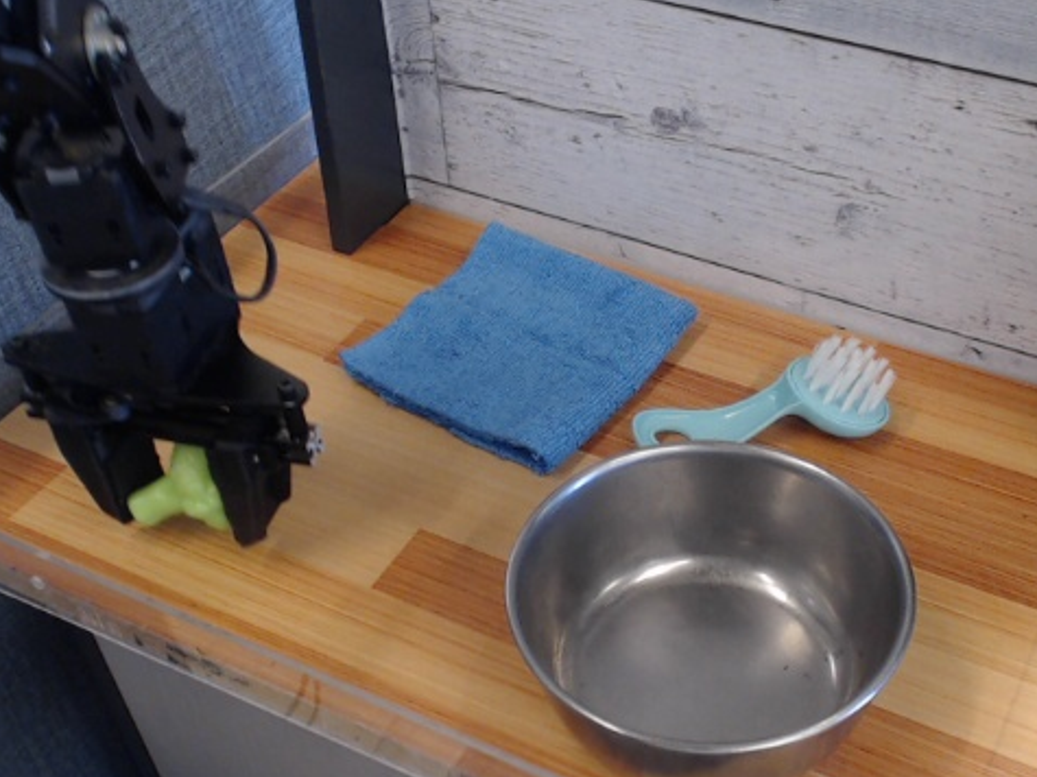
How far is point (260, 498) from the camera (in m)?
0.435
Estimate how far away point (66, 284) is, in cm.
37.9
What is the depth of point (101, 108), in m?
0.341
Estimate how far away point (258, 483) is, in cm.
42.9
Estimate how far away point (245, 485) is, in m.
0.429
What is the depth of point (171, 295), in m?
0.401
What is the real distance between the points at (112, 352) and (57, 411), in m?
0.042
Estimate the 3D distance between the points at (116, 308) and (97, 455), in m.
0.071
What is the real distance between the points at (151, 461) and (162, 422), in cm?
4.8
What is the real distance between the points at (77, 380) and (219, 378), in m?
0.045
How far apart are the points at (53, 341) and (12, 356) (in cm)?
1.3
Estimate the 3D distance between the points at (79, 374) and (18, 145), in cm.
7.6
